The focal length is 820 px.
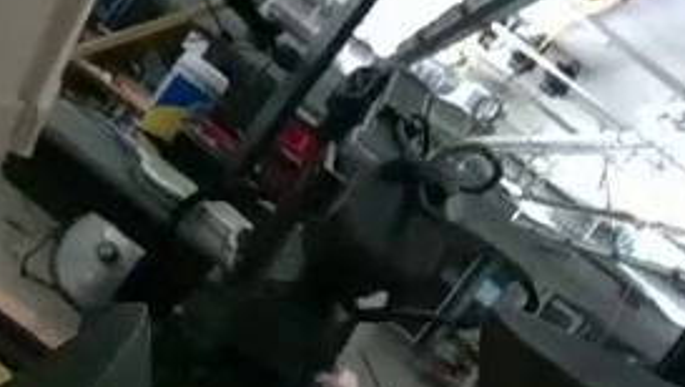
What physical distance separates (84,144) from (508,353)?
117.0 cm

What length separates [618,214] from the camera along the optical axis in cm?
513.6

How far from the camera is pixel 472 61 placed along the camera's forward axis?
511.6 centimetres

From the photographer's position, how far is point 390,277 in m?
0.408

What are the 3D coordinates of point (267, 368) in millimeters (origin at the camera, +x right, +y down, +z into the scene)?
(-40, 91, 423)

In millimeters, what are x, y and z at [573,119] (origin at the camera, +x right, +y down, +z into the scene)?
(1378, -449, 5129)

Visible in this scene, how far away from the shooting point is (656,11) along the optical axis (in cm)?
425.1

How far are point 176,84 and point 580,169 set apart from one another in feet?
13.312

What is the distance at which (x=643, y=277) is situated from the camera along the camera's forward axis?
5.121 meters

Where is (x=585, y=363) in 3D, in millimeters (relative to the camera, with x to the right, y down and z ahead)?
(25, 18, 90)

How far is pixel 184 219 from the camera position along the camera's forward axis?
116.4 cm

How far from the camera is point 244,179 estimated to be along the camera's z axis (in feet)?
4.396

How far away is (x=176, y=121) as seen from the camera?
5.085 ft

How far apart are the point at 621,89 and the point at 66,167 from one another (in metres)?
4.315

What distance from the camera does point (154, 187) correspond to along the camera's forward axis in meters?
1.220

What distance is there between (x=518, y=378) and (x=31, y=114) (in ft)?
0.584
